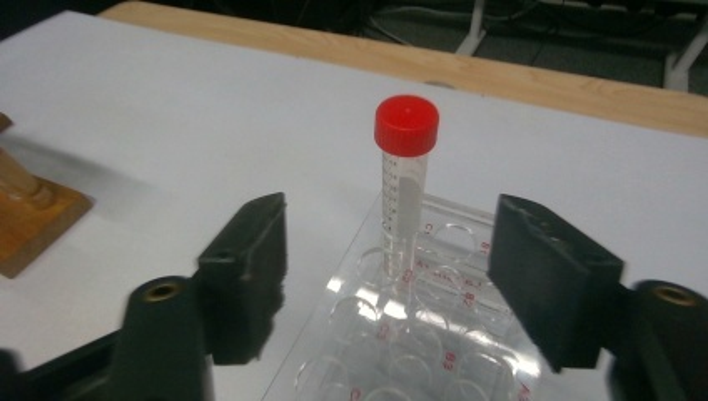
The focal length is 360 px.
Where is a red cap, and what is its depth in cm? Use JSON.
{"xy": [406, 114], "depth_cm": 11.6}
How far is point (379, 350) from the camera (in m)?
0.186
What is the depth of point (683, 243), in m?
0.218
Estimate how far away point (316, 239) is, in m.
0.240
